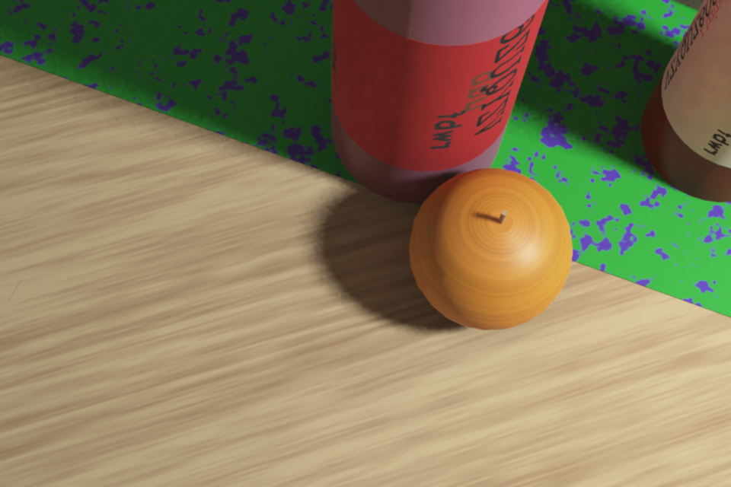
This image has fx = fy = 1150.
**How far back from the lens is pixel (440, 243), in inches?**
20.0 in

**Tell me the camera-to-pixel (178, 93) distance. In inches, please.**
23.5 in

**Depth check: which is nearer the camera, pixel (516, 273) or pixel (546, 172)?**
Pixel (516, 273)

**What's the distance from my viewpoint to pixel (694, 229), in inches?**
22.8 in

